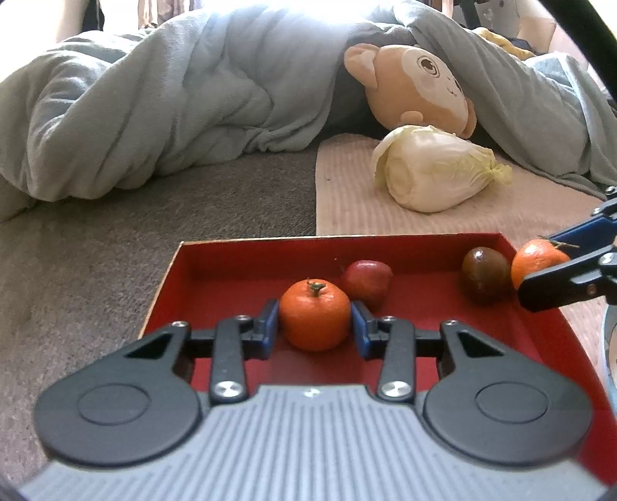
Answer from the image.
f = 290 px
the spot at 458,346 camera depth (centimeters)	7.6
the beige mat near 347,200 camera range (centimeters)	26.4
deeper of the monkey plush near 416,88 and the napa cabbage near 435,173	monkey plush
depth to the dark brown fruit near 483,275 (centimeters)	16.3
lens-to-rumpled grey-blue blanket near 154,108 distance (centimeters)	25.7
